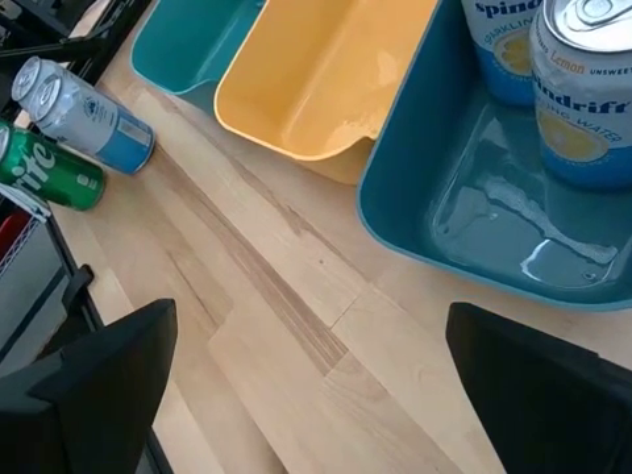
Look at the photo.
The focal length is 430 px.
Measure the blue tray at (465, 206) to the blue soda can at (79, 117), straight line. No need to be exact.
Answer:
37 cm
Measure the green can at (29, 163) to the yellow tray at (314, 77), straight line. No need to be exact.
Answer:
32 cm
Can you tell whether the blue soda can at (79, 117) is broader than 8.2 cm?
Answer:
no
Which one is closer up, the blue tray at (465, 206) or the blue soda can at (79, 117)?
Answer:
the blue tray
